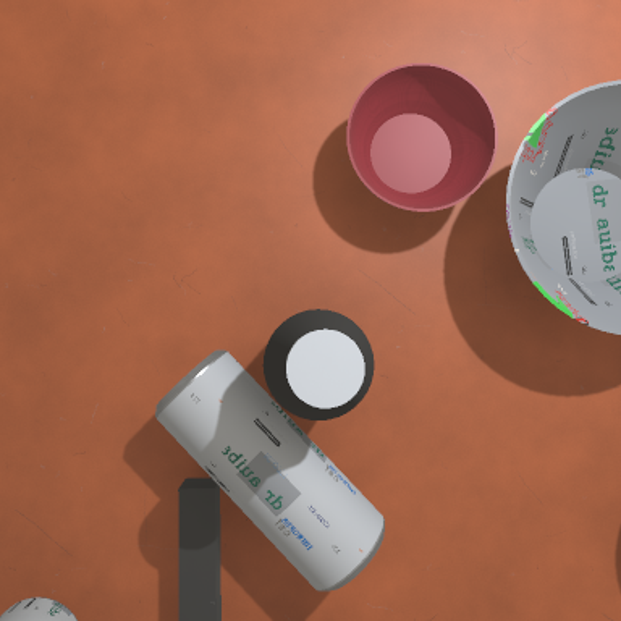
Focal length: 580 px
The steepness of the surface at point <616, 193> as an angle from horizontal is 0 degrees.
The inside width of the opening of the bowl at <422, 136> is 81 millimetres.
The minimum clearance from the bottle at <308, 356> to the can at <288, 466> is 5 millimetres.
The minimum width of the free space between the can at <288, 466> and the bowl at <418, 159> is 119 millimetres.
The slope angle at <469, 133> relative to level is 57 degrees.
